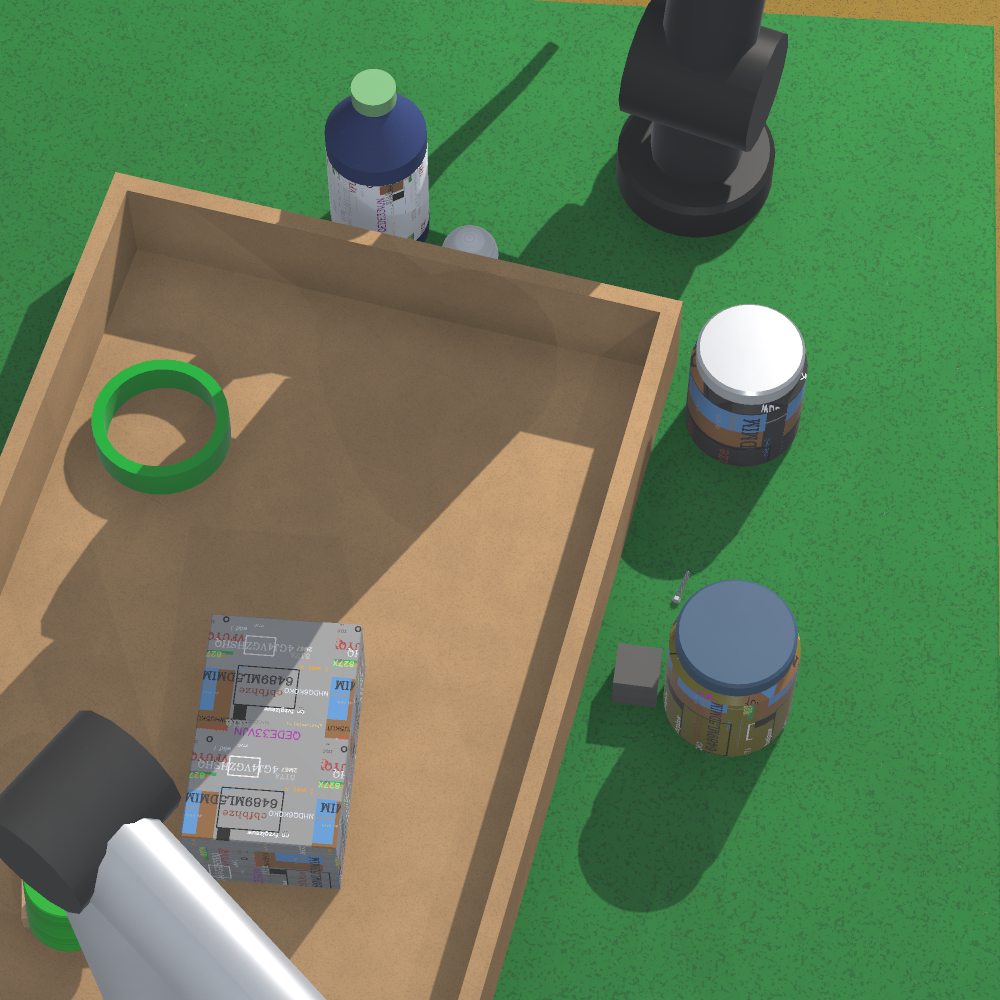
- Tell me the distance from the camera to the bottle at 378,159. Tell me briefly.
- Its depth is about 2.14m.
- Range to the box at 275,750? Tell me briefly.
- It's roughly 1.98m from the lens.
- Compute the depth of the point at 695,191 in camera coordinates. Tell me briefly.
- Looks like 2.23m.
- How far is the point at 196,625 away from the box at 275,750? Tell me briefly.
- Around 0.15m, point to point.
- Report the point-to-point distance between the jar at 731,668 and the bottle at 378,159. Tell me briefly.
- 0.43m or so.
